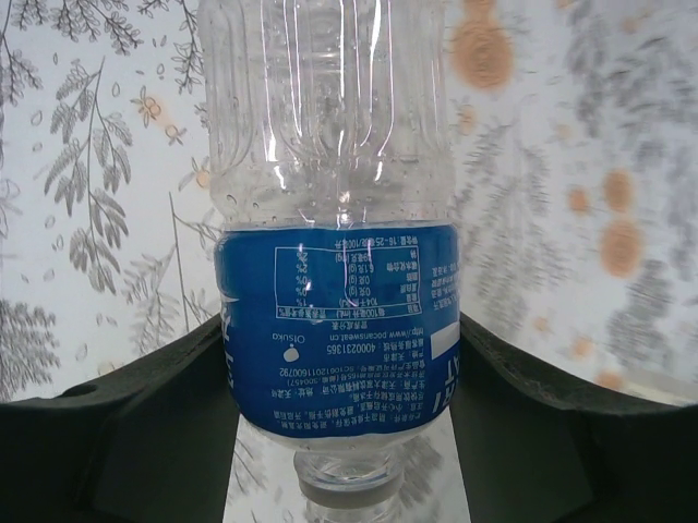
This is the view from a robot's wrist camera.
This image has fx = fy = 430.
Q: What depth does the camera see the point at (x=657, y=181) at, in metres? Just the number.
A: 0.322
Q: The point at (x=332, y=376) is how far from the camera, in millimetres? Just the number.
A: 92
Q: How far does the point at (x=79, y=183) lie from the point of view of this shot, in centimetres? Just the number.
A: 20.4
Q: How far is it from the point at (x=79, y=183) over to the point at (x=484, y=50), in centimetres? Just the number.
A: 24.6
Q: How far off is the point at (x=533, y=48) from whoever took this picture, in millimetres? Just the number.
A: 283
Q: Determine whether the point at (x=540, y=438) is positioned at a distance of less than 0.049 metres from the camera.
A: no
